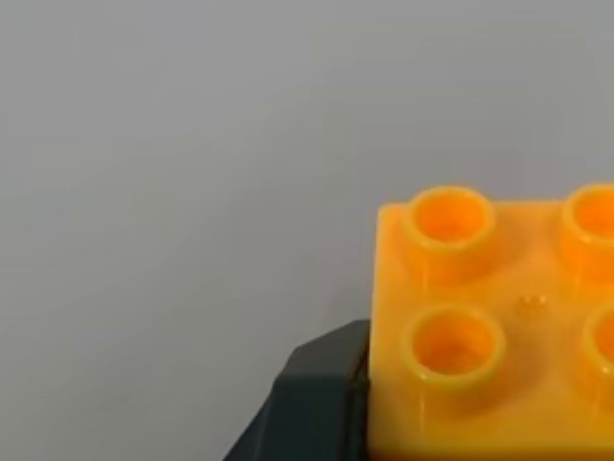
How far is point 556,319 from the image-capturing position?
0.078m

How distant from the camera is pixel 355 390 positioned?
0.075 meters

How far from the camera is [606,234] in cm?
8.6

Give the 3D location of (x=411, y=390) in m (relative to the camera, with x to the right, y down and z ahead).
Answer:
(0.009, 0.014, 0.074)

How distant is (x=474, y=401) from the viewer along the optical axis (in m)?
0.072

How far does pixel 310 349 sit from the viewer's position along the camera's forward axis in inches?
3.26

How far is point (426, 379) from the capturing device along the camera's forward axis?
7.2 centimetres

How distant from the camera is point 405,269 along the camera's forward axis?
8.7cm

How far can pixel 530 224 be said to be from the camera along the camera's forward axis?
0.088 m

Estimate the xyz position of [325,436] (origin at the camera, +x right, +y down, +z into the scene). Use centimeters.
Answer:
(0.2, 1.7, 6.8)

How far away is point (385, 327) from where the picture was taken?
8.1 centimetres

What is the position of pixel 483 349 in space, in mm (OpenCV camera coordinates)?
(16, 11, 76)
